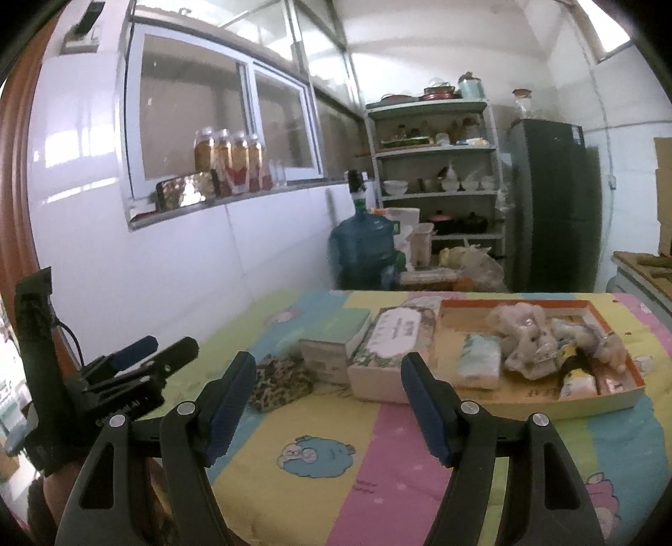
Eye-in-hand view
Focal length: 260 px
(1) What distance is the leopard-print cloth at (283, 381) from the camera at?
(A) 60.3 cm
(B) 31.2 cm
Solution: B
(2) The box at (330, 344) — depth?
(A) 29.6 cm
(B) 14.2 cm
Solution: A
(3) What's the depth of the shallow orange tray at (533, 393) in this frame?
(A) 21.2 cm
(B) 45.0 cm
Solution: A
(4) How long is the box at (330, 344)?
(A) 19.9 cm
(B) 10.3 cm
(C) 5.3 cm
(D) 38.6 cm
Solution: B
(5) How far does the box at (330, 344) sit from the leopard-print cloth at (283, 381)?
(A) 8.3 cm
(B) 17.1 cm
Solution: A
